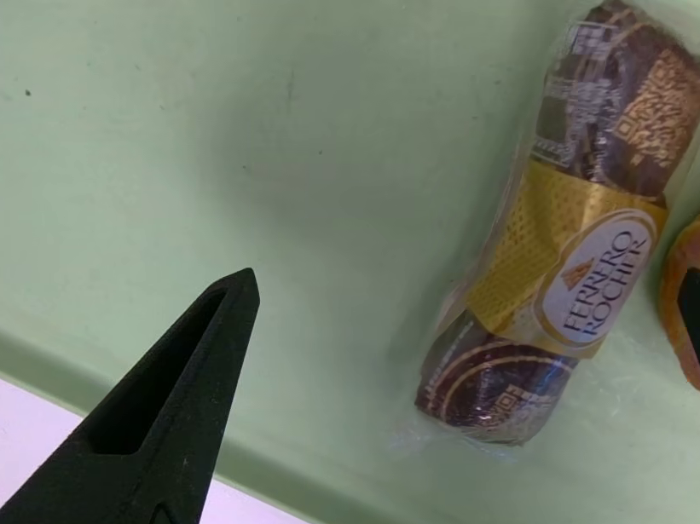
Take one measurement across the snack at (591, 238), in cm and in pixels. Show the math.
Real size ≈ 3.6 cm
Edges: (512, 204), (646, 262)
Size in pixels = √((646 − 512)² + (262 − 204)²) = 146 px
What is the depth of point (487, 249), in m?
0.150
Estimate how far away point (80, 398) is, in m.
0.187
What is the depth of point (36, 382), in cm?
18.5
